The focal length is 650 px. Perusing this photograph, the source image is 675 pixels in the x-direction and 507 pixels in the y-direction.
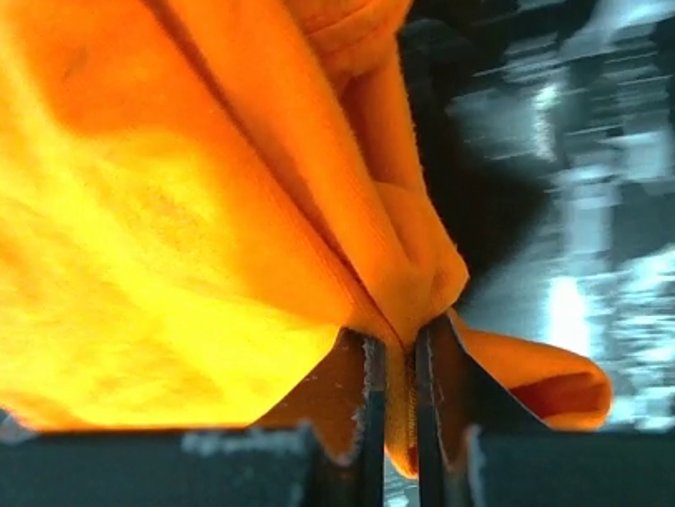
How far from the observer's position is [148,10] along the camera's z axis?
0.124m

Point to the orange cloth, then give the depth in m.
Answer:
(398, 364), 0.126 m

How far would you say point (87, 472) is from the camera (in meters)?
0.035

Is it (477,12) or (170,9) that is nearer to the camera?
(170,9)

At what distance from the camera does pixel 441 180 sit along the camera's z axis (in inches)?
7.13

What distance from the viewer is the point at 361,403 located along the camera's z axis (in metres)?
0.090

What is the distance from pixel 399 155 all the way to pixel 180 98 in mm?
46

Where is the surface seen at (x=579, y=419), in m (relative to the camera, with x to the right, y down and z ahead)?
(0.063, 0.043, 0.165)

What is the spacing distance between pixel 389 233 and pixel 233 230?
0.099 ft

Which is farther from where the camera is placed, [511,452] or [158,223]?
[158,223]

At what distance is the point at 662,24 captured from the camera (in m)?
0.140

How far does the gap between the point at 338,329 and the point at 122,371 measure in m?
0.101

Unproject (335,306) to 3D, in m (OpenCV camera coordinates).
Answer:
(0.000, 0.010, 0.128)

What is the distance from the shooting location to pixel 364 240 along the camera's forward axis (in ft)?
0.403

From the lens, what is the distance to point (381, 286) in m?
0.124

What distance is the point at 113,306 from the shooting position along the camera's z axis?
18.5cm

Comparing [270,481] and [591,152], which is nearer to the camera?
[270,481]

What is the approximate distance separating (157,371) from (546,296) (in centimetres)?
12.0
